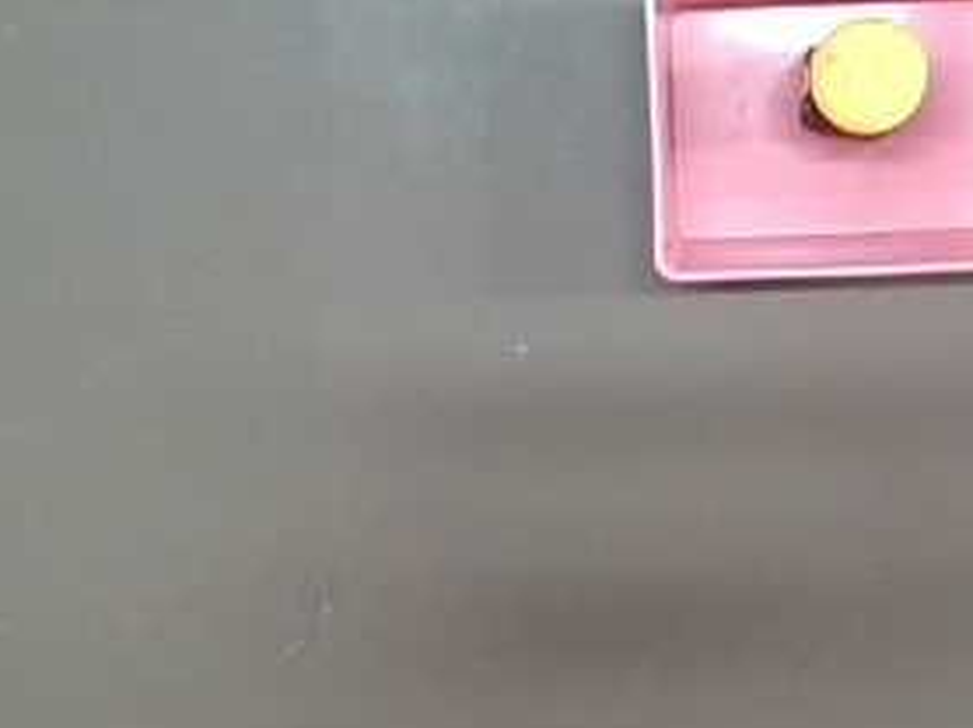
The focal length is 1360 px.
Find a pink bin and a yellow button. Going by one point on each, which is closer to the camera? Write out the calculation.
Pink bin: pixel (764, 194), depth ≈ 53.9 cm
Yellow button: pixel (873, 68), depth ≈ 45.0 cm
Compare the depths: 45.0 < 53.9
Closer: yellow button
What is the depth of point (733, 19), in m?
0.522
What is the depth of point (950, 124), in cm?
53.1
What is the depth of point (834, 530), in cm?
57.4
